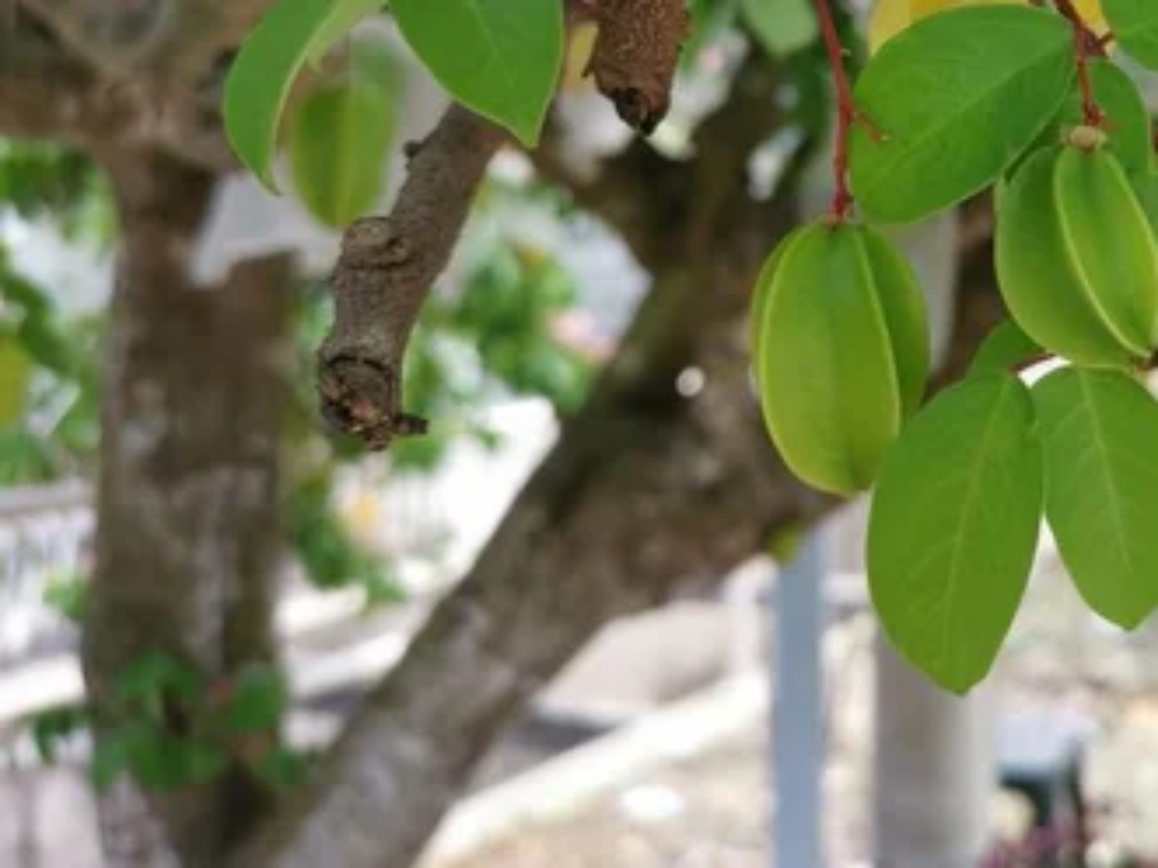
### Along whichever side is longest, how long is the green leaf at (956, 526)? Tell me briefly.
Around 0.058 m long.

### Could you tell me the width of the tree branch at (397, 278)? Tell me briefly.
Maybe 0.018 m.

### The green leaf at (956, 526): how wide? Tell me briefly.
Probably around 0.032 m.

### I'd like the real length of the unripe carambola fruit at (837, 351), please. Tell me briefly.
Maybe 0.052 m.

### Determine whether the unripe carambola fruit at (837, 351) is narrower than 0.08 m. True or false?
True.

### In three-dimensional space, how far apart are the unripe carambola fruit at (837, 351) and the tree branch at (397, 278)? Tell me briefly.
Around 0.091 m.

